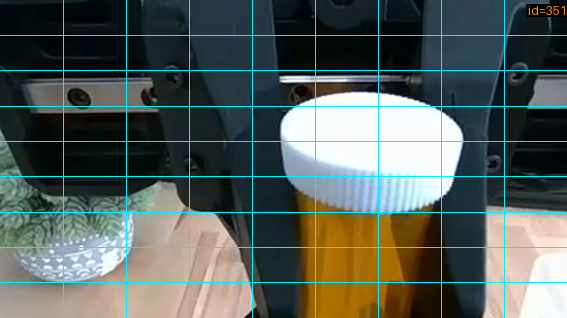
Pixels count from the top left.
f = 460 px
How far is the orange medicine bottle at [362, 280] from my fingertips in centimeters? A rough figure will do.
Roughly 3 centimeters.

